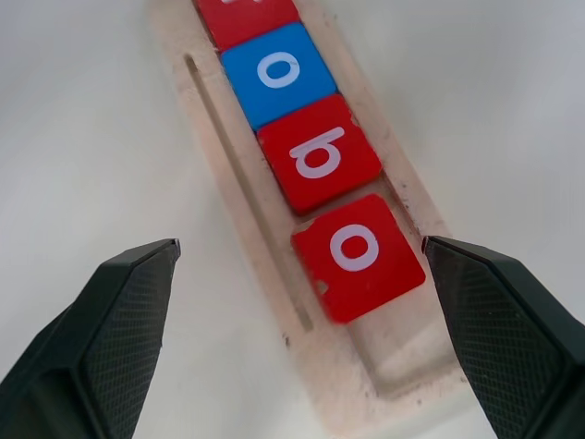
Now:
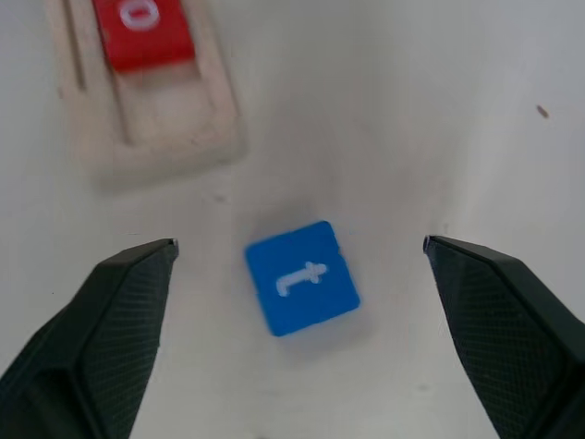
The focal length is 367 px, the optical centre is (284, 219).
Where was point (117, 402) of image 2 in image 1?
on the gripper
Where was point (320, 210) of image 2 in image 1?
hidden
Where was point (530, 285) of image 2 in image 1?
on the gripper
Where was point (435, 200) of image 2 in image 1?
hidden
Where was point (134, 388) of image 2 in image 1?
on the gripper
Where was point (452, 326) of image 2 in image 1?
on the gripper
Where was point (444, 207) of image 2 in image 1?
hidden
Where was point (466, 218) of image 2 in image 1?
hidden
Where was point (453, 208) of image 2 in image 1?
hidden
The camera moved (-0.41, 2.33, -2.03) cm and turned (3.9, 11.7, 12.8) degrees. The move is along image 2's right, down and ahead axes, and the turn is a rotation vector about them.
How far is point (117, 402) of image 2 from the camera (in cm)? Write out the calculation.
Same point in image 1: it moves with the camera, so can't triangulate
Depth ~ 6.7 cm
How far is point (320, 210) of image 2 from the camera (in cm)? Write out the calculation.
Same point in image 1: hidden, so can't triangulate
Depth ~ 15.4 cm
